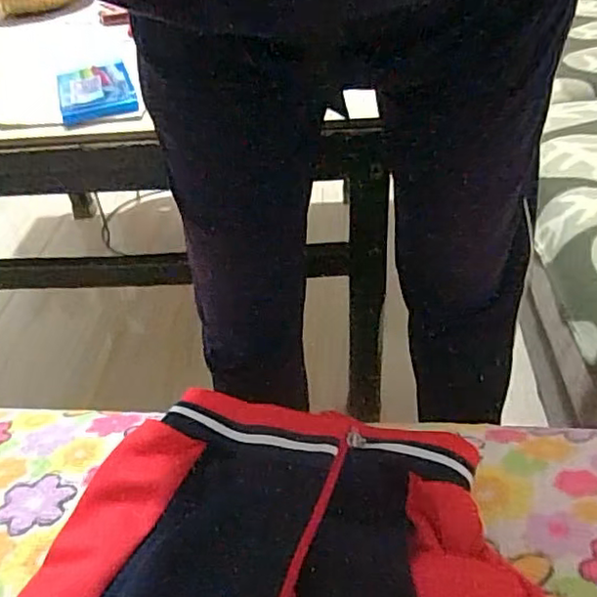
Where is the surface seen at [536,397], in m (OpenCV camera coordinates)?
(0.403, 0.172, 1.089)

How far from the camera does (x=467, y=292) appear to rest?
0.69 meters

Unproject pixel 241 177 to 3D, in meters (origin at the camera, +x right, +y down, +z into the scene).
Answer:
(-0.058, -0.117, 0.611)

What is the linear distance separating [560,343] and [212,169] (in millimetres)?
502

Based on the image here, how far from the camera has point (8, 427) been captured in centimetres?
59.5

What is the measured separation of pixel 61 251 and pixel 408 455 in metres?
1.45

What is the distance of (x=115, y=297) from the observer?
1.47 m

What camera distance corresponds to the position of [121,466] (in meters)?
0.49

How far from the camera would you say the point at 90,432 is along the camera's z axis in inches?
22.76

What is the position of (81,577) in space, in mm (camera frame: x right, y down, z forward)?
(-158, 203, 432)

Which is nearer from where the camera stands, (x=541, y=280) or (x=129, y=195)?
(x=541, y=280)

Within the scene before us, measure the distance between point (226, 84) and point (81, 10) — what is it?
27.51 inches

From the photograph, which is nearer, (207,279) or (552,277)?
(207,279)

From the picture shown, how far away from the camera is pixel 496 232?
2.116 feet

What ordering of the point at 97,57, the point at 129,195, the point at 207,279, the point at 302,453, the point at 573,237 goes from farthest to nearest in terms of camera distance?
1. the point at 129,195
2. the point at 97,57
3. the point at 573,237
4. the point at 207,279
5. the point at 302,453

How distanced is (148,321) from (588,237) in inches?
36.20

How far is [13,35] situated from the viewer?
101.1cm

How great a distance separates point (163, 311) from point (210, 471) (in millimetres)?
937

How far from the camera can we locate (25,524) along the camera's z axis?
0.50 m

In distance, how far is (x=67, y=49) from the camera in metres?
1.07

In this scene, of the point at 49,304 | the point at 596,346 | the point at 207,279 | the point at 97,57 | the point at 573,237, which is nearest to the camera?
the point at 207,279

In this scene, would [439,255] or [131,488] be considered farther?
[439,255]

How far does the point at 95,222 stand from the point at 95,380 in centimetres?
59.5
